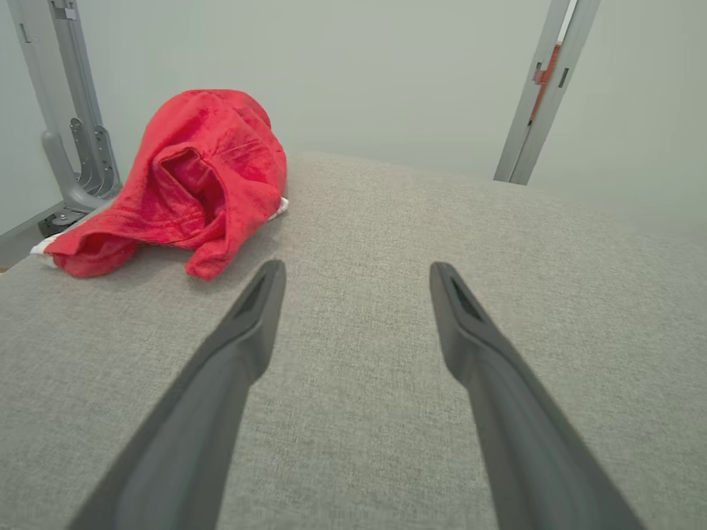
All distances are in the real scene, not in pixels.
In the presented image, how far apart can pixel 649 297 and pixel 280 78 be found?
29.38 inches

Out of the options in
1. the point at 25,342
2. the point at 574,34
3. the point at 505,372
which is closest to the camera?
the point at 505,372

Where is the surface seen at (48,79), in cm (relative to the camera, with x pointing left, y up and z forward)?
(69.9, 42.6, 76.2)

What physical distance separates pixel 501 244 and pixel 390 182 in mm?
159

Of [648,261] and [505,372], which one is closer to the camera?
[505,372]

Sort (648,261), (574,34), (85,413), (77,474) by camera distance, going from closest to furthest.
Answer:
(77,474) → (85,413) → (648,261) → (574,34)

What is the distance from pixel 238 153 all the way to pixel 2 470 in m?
0.24

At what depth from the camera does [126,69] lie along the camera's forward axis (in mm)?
789

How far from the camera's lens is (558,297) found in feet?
0.94

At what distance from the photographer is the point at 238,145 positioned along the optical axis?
285 millimetres

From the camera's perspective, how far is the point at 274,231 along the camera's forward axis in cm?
31.9

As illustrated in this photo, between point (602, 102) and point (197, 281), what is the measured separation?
0.80 metres

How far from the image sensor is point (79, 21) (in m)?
0.74

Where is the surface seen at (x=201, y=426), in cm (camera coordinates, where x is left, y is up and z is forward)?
(2.7, -2.8, 6.2)

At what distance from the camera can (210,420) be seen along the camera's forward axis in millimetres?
64

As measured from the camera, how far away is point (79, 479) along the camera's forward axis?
164 millimetres

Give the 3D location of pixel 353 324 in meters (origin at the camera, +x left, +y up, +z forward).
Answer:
(0.000, -0.040, 0.245)

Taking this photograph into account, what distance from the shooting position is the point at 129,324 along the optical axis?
22.9cm

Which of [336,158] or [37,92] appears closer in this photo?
[336,158]

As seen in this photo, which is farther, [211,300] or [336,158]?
[336,158]

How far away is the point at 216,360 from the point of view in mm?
71

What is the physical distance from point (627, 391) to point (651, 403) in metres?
0.01

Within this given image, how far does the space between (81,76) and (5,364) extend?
2.951 feet
